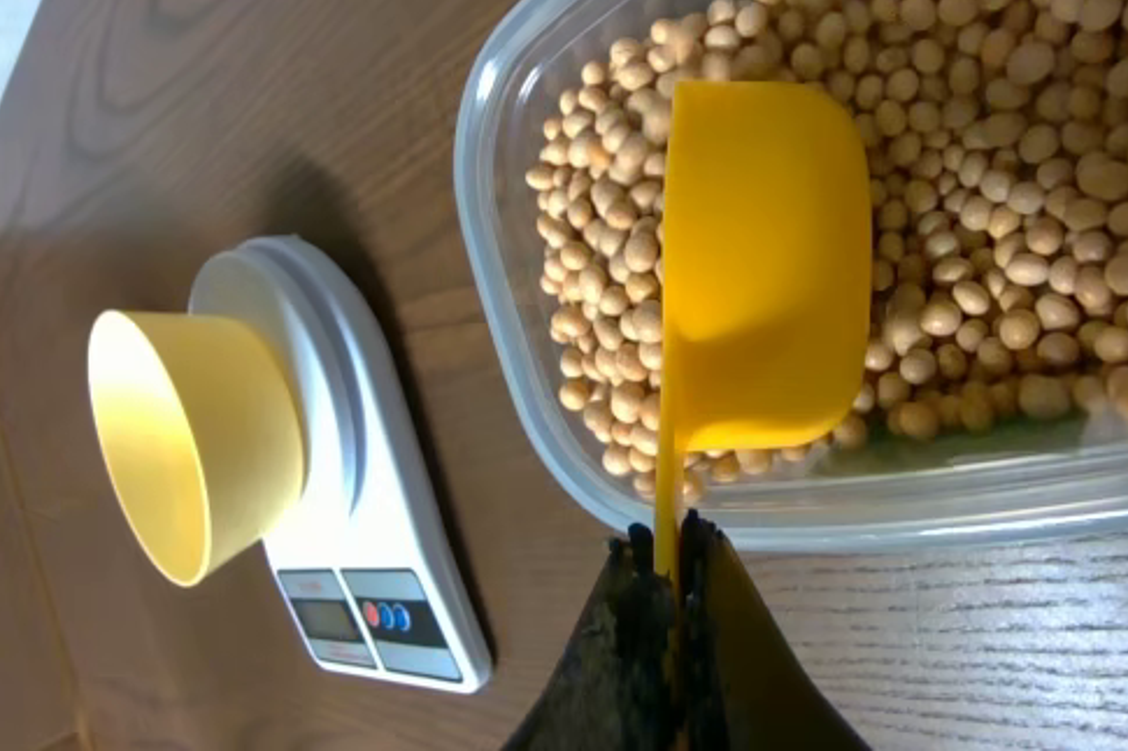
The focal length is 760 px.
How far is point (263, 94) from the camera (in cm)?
36.7
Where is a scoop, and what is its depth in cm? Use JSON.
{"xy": [766, 219], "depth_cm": 10.9}
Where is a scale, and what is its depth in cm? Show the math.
Location: (359, 545)
Opposite edges: (258, 241), (403, 682)
Size in the image = sqrt((403 - 258)^2 + (682 - 241)^2) = 464 px
Physical size ≈ 21.6 cm
Depth = focal length * physical size / size in the image = 760 * 21.6 / 464 = 35.4 cm
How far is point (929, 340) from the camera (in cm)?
13.7
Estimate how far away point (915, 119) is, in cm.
13.6
